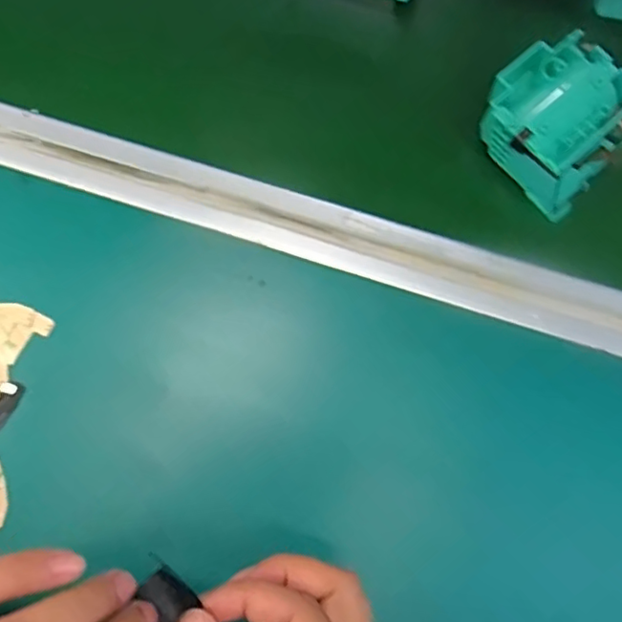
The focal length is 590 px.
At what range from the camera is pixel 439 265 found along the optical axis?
344 millimetres

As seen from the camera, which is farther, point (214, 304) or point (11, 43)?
point (11, 43)

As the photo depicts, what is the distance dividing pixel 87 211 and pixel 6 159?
2.12 inches

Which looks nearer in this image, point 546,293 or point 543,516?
point 546,293

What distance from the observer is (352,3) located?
1.273 ft

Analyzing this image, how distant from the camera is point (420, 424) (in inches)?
17.98

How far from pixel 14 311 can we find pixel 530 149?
0.295m

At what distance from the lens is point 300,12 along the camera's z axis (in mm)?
388

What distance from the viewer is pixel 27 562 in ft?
0.613

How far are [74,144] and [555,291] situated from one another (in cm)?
29.8

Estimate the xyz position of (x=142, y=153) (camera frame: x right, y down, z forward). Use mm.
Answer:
(-102, -96, 357)

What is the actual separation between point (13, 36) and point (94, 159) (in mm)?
276

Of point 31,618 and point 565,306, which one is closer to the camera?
point 31,618

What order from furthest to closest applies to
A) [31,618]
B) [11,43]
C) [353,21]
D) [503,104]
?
[11,43] > [353,21] > [503,104] > [31,618]

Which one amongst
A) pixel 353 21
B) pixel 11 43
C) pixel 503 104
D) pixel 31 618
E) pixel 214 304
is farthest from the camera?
pixel 11 43

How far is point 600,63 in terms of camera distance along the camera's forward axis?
13.21 inches

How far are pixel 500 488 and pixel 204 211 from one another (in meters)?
0.283

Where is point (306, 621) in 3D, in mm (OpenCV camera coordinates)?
(-2, 118, 221)

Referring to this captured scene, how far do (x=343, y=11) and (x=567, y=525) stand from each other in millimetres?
368

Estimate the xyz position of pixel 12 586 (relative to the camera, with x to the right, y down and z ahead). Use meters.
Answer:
(-0.095, 0.087, 0.182)

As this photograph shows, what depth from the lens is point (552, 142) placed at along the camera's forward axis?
0.323m

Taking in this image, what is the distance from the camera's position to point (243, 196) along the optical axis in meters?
0.350

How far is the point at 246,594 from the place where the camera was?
0.227m
